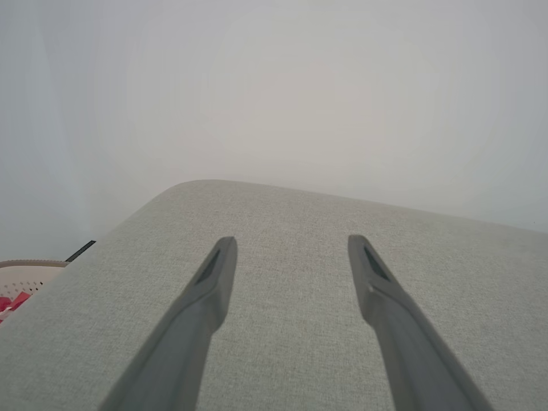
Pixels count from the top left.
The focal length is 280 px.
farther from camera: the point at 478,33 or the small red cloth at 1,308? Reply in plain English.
Looks like the small red cloth at 1,308.
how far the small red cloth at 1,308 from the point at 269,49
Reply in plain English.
It's about 0.702 m.
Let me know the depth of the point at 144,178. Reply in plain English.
0.715 m or so.
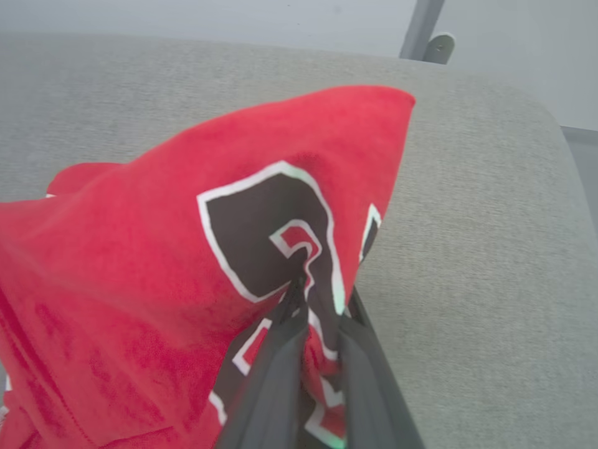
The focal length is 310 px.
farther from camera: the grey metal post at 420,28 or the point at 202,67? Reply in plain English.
Looks like the grey metal post at 420,28.
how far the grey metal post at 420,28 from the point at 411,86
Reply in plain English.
It's about 0.243 m.
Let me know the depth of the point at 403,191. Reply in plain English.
0.236 m or so.
